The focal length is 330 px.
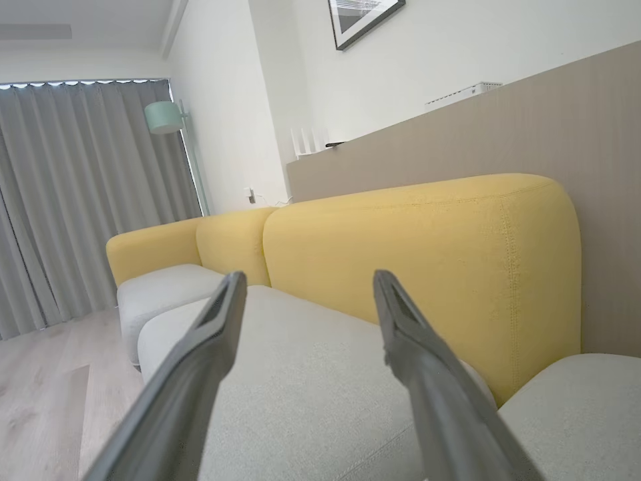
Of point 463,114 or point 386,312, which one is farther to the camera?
point 463,114

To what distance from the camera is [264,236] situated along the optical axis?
150.4 centimetres

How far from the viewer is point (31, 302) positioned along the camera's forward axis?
2.557 meters

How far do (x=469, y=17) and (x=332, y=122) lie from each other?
0.818 metres

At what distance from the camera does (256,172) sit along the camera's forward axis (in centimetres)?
206.6

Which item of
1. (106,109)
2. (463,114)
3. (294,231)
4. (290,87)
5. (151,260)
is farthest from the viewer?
(106,109)

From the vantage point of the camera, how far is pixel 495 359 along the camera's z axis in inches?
26.13

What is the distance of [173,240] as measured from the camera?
7.926 ft

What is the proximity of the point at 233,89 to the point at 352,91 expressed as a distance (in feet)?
2.829

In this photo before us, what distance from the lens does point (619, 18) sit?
847 millimetres

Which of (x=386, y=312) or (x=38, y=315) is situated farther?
(x=38, y=315)

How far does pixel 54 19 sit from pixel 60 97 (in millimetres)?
623

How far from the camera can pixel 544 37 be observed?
3.248 feet

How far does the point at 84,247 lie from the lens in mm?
2795

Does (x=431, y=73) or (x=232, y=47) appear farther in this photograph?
(x=232, y=47)

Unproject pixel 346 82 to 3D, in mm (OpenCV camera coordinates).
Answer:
(132, -789, 1668)

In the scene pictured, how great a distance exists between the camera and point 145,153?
309.8 centimetres

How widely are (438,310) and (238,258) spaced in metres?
1.246

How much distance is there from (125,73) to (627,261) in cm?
371.3

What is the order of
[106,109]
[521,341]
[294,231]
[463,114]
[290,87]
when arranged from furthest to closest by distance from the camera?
[106,109]
[290,87]
[294,231]
[463,114]
[521,341]

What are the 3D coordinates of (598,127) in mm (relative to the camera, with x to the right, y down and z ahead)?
(606, -247, 721)

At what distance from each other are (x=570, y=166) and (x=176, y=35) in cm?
307.9

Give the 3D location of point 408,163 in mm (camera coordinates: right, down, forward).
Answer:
(299, -262, 1138)
